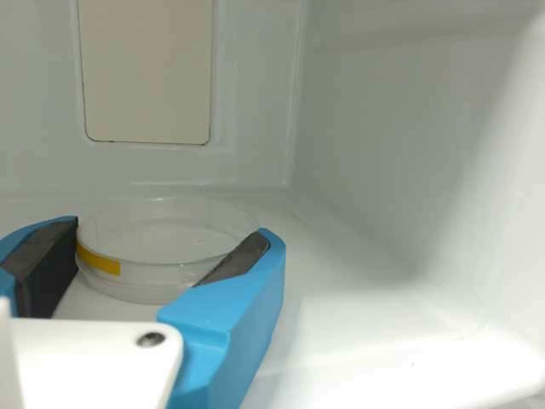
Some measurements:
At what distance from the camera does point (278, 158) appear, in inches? Maybe 13 in.
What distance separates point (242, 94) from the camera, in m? I'd estimate 0.31 m.
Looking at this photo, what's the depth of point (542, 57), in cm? Its depth is about 14 cm.
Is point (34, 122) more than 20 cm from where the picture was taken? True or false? true
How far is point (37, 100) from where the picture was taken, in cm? Depth: 28 cm.
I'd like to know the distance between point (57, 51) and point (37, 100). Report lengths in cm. My estimate is 4 cm.
